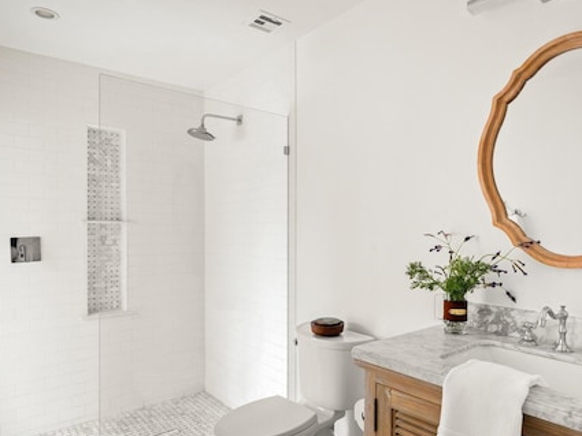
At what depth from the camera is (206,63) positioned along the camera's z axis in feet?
10.3

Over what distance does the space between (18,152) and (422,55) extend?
2.61m

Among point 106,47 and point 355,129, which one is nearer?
point 355,129

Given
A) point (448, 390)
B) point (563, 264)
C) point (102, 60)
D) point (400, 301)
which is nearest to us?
point (448, 390)

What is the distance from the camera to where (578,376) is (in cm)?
129

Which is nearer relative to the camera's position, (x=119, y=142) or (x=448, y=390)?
(x=448, y=390)

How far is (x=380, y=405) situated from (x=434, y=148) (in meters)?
1.14

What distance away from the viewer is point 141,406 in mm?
2374

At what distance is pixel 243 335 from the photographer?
2.67m

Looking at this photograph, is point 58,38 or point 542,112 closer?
point 542,112

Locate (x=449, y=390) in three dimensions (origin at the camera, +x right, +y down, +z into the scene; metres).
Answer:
(0.43, 0.47, 1.13)

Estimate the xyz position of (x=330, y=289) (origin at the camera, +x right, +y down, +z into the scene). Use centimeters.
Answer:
(23, 41, 247)

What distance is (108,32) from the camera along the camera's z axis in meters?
2.71

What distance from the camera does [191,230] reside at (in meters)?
2.50

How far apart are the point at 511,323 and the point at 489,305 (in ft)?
0.36

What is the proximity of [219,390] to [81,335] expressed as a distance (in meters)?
1.20

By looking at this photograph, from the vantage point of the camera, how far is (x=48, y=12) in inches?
98.6

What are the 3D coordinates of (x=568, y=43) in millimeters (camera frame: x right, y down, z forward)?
(966, -607, 1480)

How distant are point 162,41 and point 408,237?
1981mm

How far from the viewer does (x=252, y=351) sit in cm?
270

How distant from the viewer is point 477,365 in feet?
3.84

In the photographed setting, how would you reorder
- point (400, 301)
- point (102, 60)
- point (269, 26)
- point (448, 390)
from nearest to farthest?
point (448, 390), point (400, 301), point (269, 26), point (102, 60)

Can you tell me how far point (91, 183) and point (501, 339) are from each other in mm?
2192
